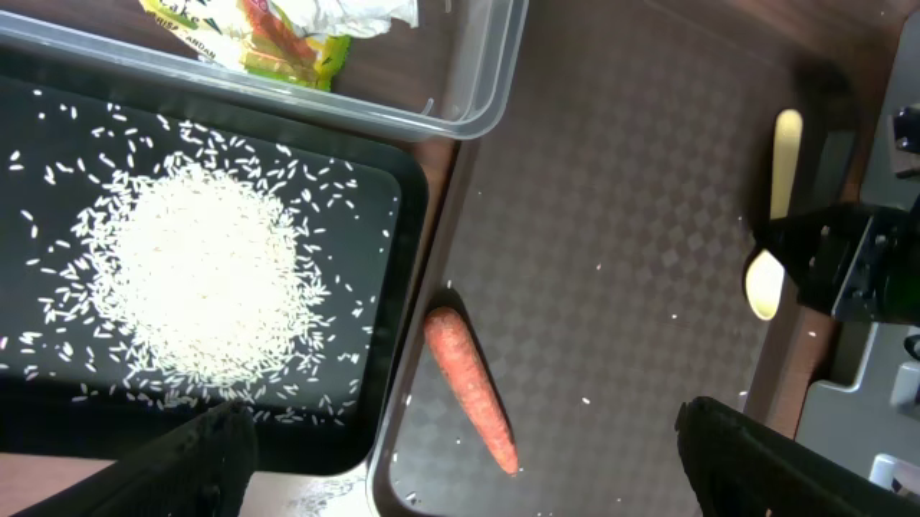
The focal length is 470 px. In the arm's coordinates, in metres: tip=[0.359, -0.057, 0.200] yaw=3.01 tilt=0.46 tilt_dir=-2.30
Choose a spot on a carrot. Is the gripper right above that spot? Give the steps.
Carrot: pixel (449, 338)
Spot straight below the gripper: (373, 286)
Error right in the image ≈ 0.043 m
Error up in the image ≈ -0.031 m
Image right, in the arm's axes = (cos(yaw), sin(yaw)) = (cos(3.01), sin(3.01)) = (-0.991, 0.131)
Image up, in the arm's axes = (-sin(yaw), cos(yaw)) = (-0.131, -0.991)
Move = error right * image right + error up * image up = 0.043 * (-0.991, 0.131) + (-0.031) * (-0.131, -0.991) = (-0.039, 0.036) m
New position = tip + move = (0.359, -0.057) + (-0.039, 0.036) = (0.320, -0.021) m
Length of the move = sqrt((-0.039)^2 + 0.036^2) = 0.053 m
Lined up (within 0.02 m)? 0.053 >= 0.02, so no
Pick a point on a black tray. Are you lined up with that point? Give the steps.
Black tray: pixel (97, 428)
Spot straight below the gripper: (373, 286)
Error right in the image ≈ -0.151 m
Error up in the image ≈ -0.074 m
Image right, in the arm's axes = (cos(yaw), sin(yaw)) = (cos(3.01), sin(3.01)) = (-0.991, 0.131)
Image up, in the arm's axes = (-sin(yaw), cos(yaw)) = (-0.131, -0.991)
Move = error right * image right + error up * image up = -0.151 * (-0.991, 0.131) + (-0.074) * (-0.131, -0.991) = (0.159, 0.054) m
New position = tip + move = (0.359, -0.057) + (0.159, 0.054) = (0.518, -0.003) m
Length of the move = sqrt(0.159^2 + 0.054^2) = 0.168 m
Lined up (within 0.02 m)? 0.168 >= 0.02, so no
